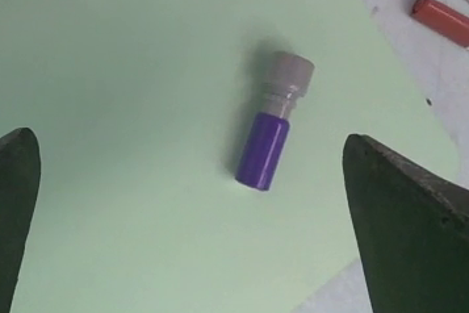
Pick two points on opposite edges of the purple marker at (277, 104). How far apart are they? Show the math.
Real span ≈ 5.5 cm
Edges: (247, 184), (297, 55)
Apparent span = √((297 − 247)² + (184 − 55)²) = 138 px
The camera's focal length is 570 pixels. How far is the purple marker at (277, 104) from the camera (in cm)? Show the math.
Depth = focal length × real span ÷ apparent span = 570 × 5.5 ÷ 138 = 22.7 cm
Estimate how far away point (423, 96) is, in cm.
25.3
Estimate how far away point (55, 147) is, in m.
0.22
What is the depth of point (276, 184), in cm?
23.7
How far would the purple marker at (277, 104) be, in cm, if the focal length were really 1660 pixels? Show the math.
Depth = focal length × real span ÷ apparent span = 1660 × 5.5 ÷ 138 = 66.2 cm
